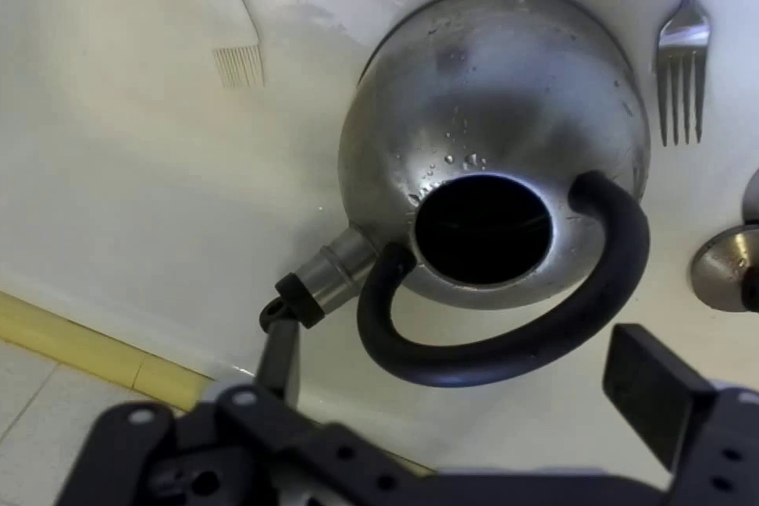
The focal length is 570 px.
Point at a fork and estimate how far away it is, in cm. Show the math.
Location: (685, 78)
Opposite edges: (655, 71), (705, 75)
Span in the image = √((705 − 655)² + (75 − 71)²) = 50 px
Real span ≈ 2.9 cm
Depth = focal length × real span ÷ span in the image = 570 × 2.9 ÷ 50 = 33.1 cm
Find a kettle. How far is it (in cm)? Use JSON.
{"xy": [503, 102], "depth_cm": 28.6}
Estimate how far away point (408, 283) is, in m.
0.337
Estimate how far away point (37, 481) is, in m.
0.336
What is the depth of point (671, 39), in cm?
33.7
